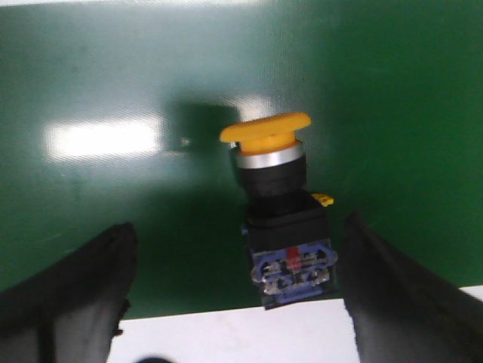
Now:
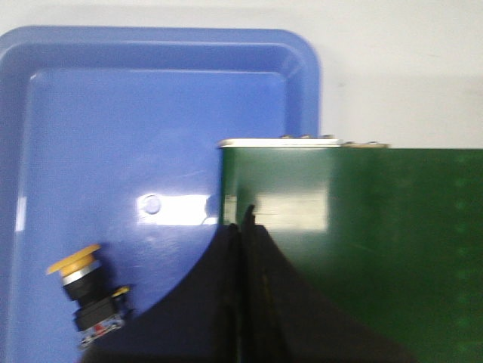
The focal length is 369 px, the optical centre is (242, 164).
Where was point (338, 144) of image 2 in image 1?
out of view
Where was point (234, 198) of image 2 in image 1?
out of view
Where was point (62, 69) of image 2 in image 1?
out of view
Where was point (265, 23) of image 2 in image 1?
out of view
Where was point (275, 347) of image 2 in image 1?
on the gripper
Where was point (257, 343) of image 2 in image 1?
on the gripper
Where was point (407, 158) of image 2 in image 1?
out of view
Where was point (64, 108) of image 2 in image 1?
out of view
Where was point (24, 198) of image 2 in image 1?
out of view
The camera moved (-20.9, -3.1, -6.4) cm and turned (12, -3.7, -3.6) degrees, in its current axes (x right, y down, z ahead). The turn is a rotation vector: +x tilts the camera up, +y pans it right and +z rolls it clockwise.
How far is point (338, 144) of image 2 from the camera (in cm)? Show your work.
In image 1: out of view, so can't triangulate
Estimated depth ≈ 24.4 cm
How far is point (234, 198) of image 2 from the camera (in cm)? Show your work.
In image 1: out of view, so can't triangulate
Estimated depth ≈ 24.0 cm
